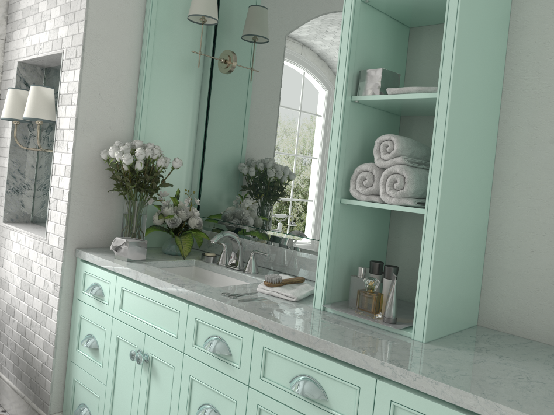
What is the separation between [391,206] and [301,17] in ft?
4.51

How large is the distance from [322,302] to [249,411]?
49 centimetres

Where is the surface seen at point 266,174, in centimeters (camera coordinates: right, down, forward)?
(-6, -19, 294)

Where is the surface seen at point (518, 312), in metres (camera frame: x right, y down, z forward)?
(0.92, 0.40, 1.99)

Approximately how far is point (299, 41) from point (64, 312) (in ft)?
6.54

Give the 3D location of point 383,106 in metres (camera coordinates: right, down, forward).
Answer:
(0.44, -0.42, 2.13)

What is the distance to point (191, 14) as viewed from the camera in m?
2.96

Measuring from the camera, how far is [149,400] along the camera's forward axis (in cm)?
241

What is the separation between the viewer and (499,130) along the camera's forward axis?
2042mm

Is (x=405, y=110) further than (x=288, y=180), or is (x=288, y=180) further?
(x=288, y=180)

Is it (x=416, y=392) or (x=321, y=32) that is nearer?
(x=416, y=392)

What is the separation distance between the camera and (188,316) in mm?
2219

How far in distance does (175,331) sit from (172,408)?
32cm

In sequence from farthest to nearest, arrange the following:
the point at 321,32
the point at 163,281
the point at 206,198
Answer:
the point at 206,198 → the point at 321,32 → the point at 163,281

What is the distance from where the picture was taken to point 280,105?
2.88 meters

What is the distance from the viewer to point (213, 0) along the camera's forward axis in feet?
9.76

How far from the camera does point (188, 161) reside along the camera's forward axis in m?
3.35

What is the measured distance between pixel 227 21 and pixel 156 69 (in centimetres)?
54

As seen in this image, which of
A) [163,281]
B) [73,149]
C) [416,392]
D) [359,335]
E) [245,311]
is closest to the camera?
[416,392]

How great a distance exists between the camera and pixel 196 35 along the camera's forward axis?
10.7ft

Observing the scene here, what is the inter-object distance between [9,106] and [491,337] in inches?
119

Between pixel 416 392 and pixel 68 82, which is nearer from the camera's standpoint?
pixel 416 392

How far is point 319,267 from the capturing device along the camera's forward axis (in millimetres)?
2098
